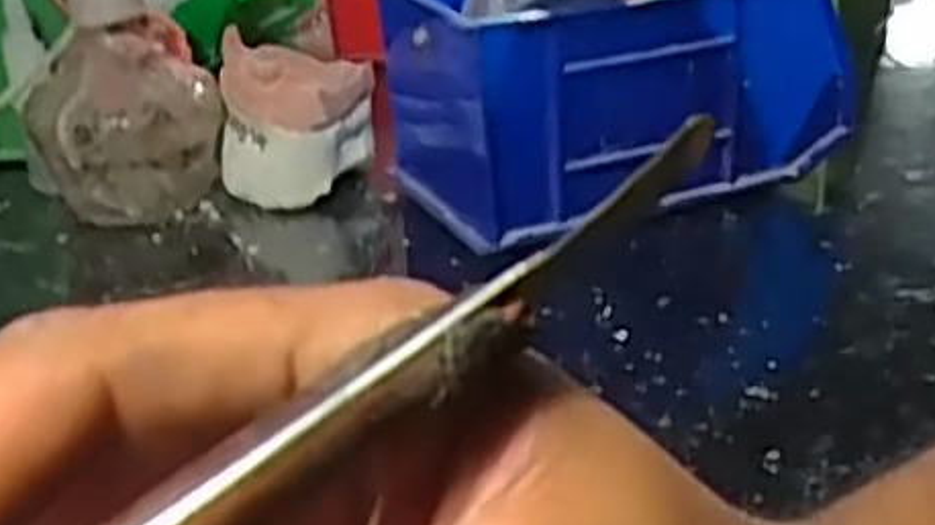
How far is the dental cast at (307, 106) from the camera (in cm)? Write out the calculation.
Endpoints: (284, 45), (284, 210)
True size ≈ 6.9 cm
Apparent size = 210 - 45 = 165 px
Focal length ≈ 1250 px
Depth = focal length · true size / apparent size = 1250 · 6.9 / 165 = 52.3 cm
